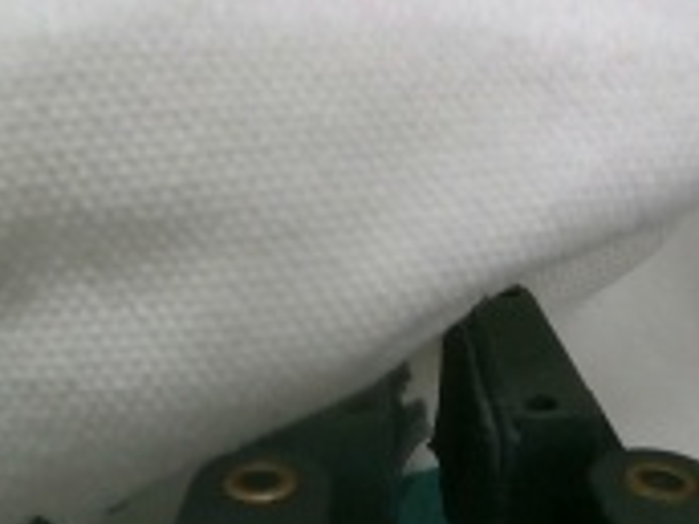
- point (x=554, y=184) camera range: 0.08 m
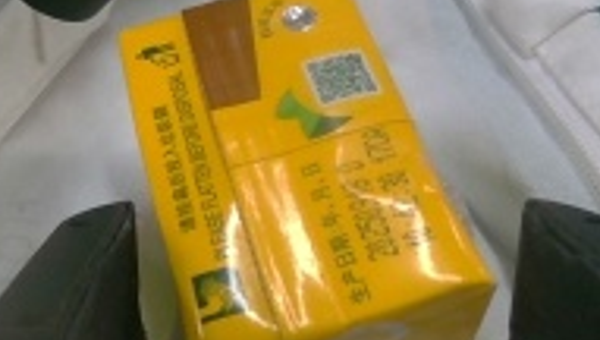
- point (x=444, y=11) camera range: 0.20 m
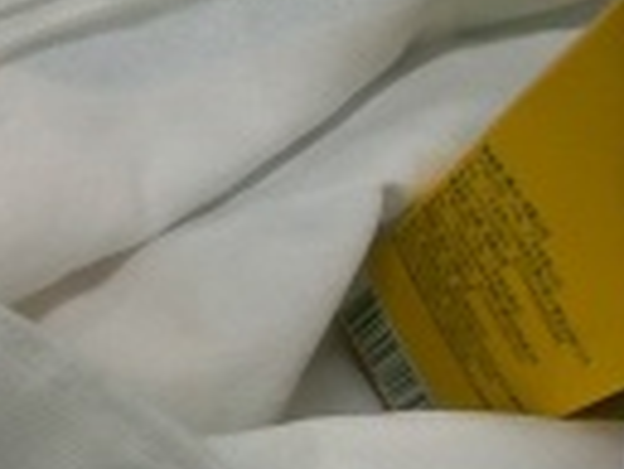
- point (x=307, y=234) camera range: 0.17 m
